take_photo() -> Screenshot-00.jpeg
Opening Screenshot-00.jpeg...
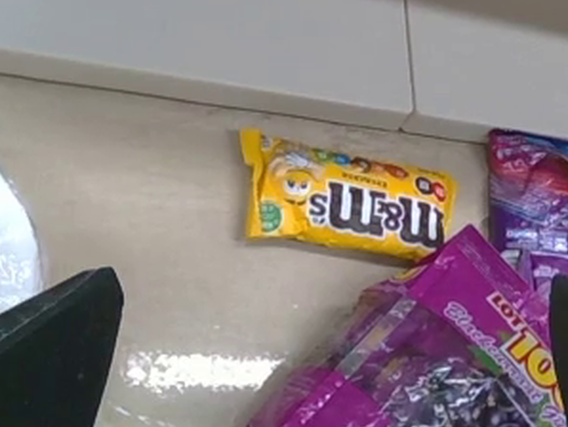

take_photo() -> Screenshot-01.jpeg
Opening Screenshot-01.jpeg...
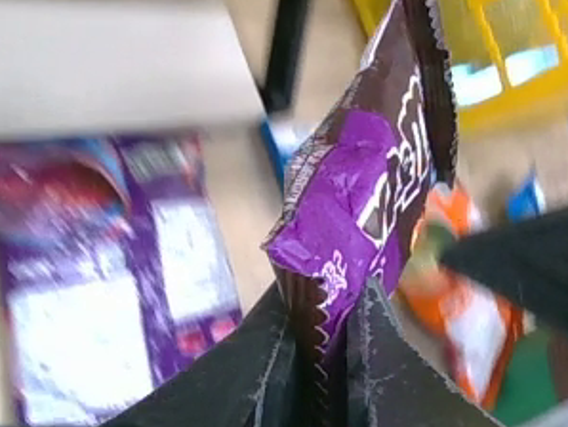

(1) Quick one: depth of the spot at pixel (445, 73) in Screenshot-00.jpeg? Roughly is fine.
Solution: That's 0.43 meters.
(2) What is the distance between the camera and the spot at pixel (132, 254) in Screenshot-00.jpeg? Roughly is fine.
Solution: The spot at pixel (132, 254) in Screenshot-00.jpeg sits about 0.37 meters away.
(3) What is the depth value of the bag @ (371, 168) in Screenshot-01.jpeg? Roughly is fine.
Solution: Around 0.13 meters.
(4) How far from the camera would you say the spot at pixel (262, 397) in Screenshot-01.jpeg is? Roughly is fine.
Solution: The spot at pixel (262, 397) in Screenshot-01.jpeg sits about 0.09 meters away.
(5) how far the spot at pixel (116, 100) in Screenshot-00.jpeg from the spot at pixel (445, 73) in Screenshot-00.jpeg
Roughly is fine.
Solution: It's about 0.19 meters.
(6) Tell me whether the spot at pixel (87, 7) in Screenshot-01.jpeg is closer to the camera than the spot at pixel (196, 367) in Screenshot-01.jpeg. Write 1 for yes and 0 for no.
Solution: 0
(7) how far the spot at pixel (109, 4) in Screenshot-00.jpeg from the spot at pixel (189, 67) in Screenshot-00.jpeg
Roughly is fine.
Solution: ~0.05 meters
